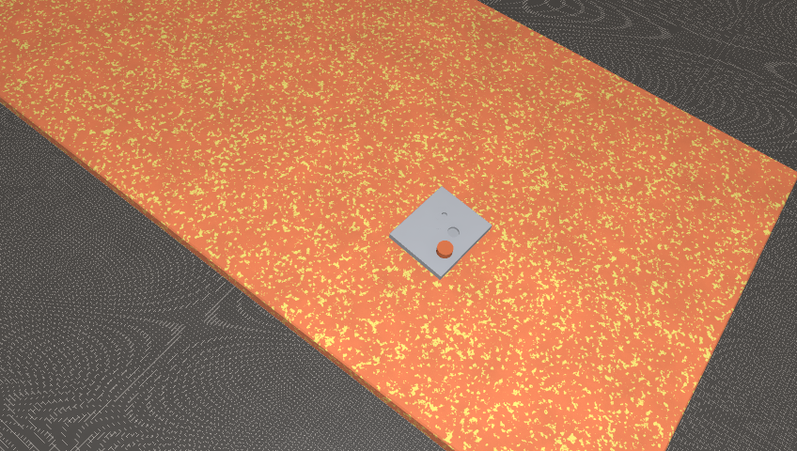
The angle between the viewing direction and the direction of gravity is 30°.
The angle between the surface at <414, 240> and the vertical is 90°.
